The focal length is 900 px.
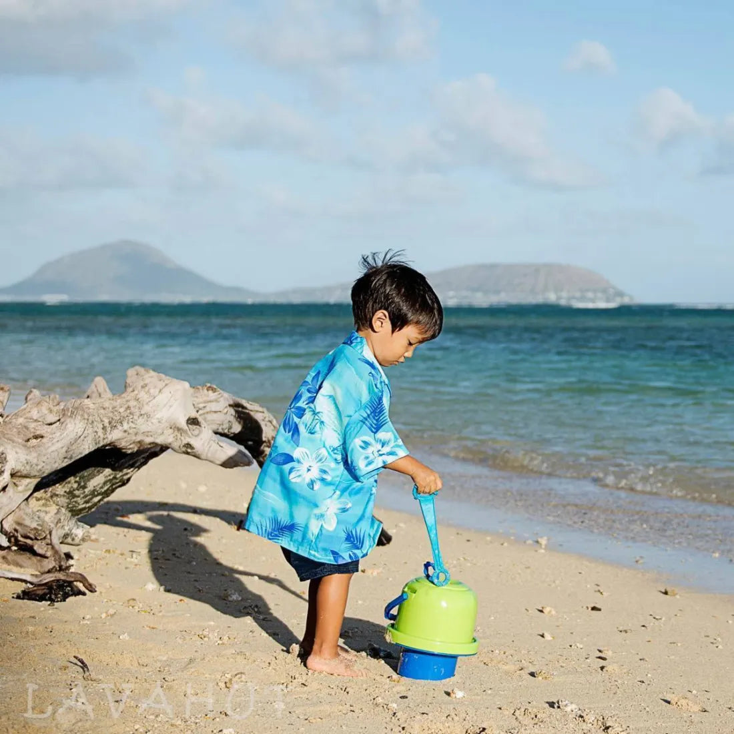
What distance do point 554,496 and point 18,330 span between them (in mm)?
34554

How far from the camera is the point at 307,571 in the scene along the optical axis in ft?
11.1

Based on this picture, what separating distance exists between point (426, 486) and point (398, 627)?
0.59m

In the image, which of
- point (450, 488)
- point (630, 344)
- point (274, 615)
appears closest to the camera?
point (274, 615)

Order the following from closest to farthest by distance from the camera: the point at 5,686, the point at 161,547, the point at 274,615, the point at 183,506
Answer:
the point at 5,686 < the point at 274,615 < the point at 161,547 < the point at 183,506

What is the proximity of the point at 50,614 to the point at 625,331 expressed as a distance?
130ft

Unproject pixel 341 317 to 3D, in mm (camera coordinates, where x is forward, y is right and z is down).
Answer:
(67750, -1874, -3722)

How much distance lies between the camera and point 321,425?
10.9 feet

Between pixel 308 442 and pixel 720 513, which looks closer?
pixel 308 442

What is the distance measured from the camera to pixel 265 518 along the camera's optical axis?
3.31 metres

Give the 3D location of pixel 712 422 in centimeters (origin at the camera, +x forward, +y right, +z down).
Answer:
(1099, 420, 68)

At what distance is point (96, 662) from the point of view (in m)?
3.26

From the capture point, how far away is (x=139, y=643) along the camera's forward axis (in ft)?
11.5

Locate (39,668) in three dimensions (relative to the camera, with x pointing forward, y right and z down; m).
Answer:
(3.12, -1.13, 1.04)

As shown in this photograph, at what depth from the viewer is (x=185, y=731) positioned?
2783 millimetres

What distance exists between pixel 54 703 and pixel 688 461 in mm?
6980

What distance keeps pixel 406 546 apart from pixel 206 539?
1.23 metres

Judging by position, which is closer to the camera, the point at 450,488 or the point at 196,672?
the point at 196,672

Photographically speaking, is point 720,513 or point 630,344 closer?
point 720,513

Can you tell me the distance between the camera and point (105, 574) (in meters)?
4.50

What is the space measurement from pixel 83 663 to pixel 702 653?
260cm

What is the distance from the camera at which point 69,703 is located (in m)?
2.87

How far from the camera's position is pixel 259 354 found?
945 inches
